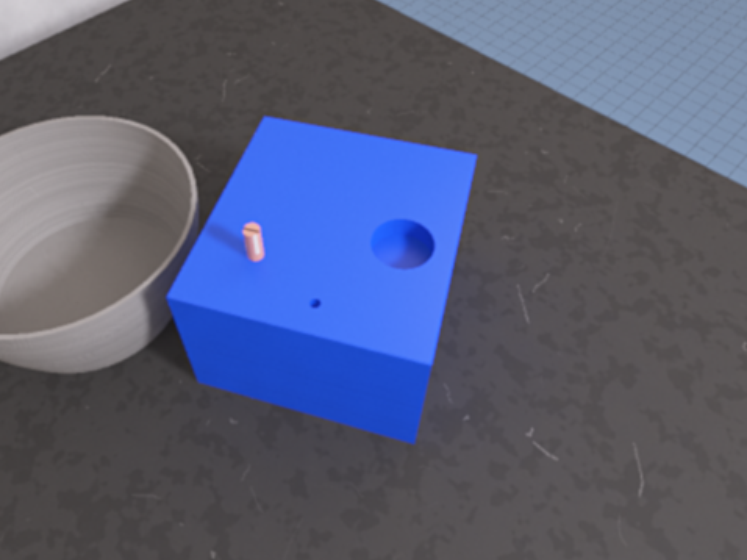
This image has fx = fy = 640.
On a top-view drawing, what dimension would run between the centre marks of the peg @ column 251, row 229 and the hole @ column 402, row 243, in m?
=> 0.057
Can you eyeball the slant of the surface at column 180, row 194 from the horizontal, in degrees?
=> 76
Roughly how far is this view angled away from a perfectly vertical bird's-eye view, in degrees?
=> 35
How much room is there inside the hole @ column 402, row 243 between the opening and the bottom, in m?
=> 0.010
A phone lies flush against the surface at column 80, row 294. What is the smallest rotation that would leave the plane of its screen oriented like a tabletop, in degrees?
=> 0
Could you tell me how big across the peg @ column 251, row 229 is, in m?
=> 0.006
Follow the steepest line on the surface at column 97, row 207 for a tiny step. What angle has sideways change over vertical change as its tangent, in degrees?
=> 23
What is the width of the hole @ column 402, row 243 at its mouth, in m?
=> 0.025
